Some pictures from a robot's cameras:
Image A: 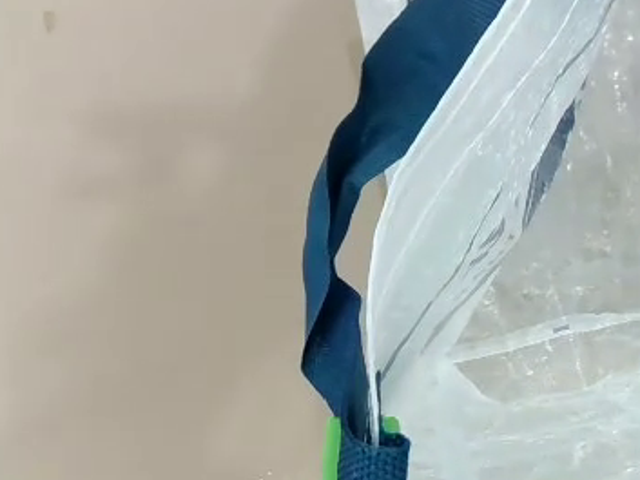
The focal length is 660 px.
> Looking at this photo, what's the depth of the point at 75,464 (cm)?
Roughly 37.5 centimetres.
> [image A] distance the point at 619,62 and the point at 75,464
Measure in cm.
Roughly 40.5 centimetres.
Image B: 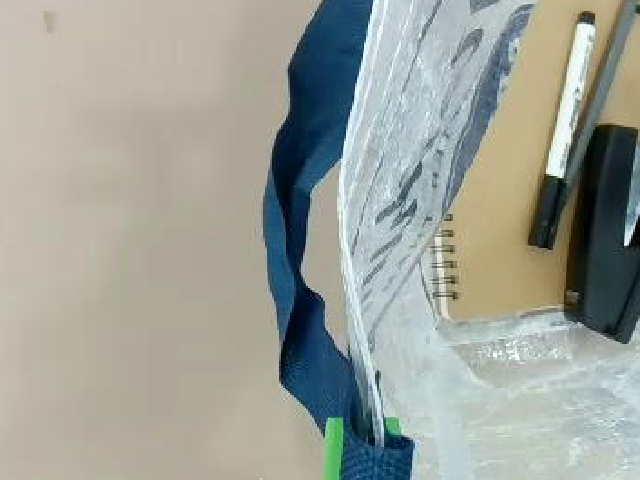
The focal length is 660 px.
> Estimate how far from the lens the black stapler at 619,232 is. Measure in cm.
Roughly 32.7 centimetres.
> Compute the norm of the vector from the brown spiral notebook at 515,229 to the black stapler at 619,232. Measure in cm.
Roughly 6.2 centimetres.
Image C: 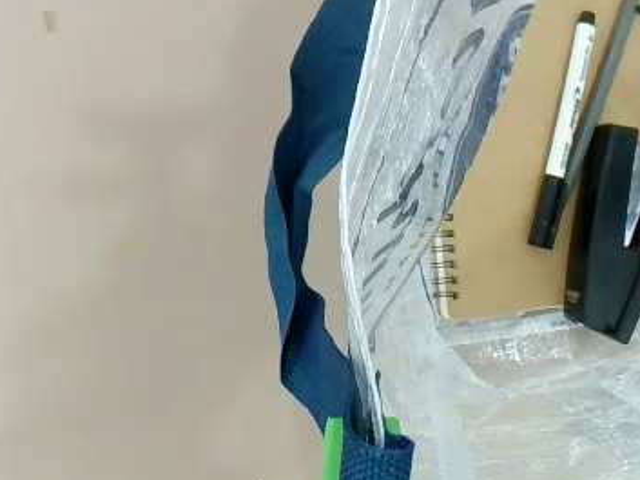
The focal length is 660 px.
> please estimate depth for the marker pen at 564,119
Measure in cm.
Roughly 35.3 centimetres.
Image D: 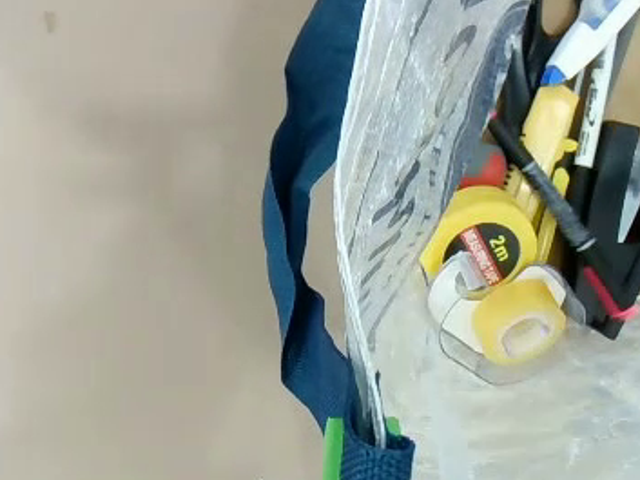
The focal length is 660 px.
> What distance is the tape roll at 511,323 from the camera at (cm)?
Roughly 32.3 centimetres.
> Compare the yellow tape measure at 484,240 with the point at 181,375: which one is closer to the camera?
The yellow tape measure at 484,240.
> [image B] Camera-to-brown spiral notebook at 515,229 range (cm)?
Roughly 36.7 centimetres.
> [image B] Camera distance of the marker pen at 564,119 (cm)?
Roughly 35.2 centimetres.
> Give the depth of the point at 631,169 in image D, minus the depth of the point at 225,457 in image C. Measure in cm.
-5.7 centimetres.
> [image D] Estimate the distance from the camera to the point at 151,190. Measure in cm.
Roughly 35.5 centimetres.
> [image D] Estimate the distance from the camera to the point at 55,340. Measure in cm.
Roughly 36.3 centimetres.
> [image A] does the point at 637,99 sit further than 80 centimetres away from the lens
No.
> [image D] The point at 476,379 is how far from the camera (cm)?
Roughly 33.9 centimetres.
